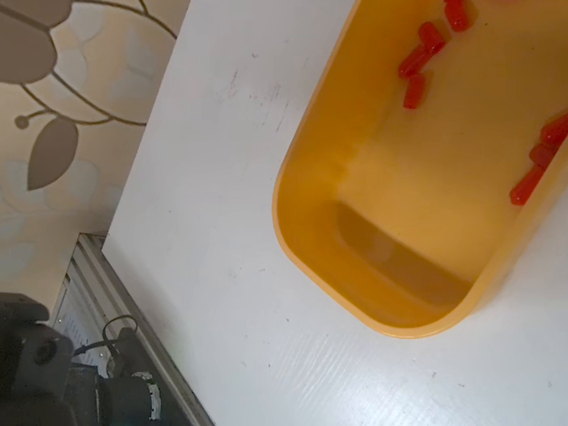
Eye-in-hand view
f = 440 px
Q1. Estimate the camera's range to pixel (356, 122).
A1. ~35.8 cm.

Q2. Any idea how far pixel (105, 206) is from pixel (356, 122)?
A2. ~49.7 cm.

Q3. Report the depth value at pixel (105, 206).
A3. ~70.6 cm.

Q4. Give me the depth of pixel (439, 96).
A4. ~33.4 cm.

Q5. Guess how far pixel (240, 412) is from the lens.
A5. ~41.0 cm.

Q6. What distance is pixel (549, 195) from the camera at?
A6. ~24.4 cm.

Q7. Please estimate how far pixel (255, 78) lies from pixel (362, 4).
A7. ~17.6 cm.

